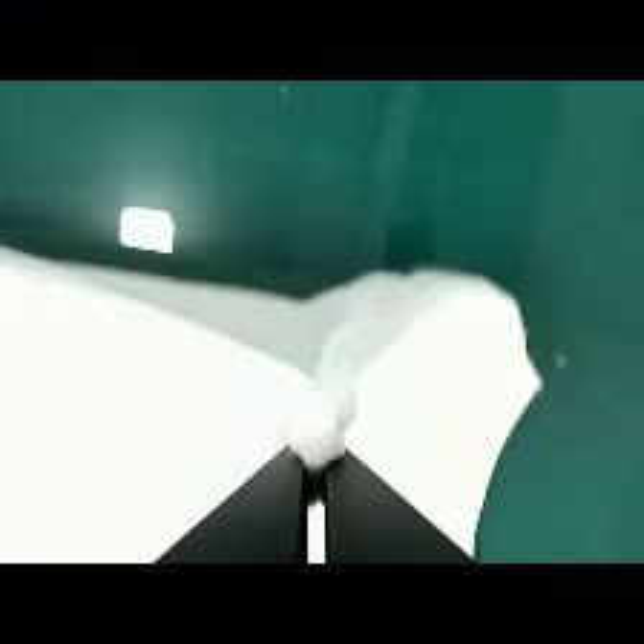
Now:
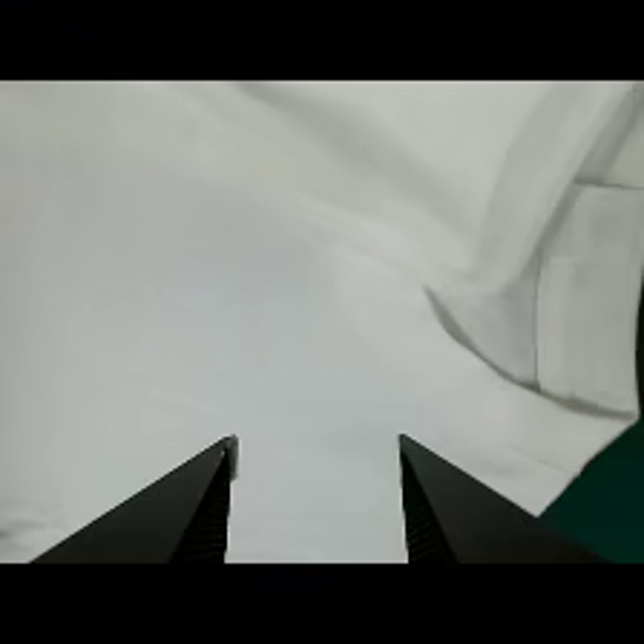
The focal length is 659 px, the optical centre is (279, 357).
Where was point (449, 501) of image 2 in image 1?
on the gripper
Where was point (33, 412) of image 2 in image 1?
out of view
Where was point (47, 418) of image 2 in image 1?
out of view
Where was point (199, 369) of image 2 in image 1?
out of view
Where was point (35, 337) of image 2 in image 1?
out of view
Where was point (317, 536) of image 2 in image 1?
out of view
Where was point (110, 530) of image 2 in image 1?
on the gripper
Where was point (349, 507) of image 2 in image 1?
out of view
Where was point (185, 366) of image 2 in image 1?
out of view
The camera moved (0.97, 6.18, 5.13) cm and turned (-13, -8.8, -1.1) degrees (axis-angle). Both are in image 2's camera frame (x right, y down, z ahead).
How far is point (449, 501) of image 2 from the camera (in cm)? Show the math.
In image 1: it moves with the camera, so can't triangulate
Depth by eye ≈ 12.4 cm
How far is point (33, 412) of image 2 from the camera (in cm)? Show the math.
In image 1: out of view, so can't triangulate
Depth by eye ≈ 34.8 cm
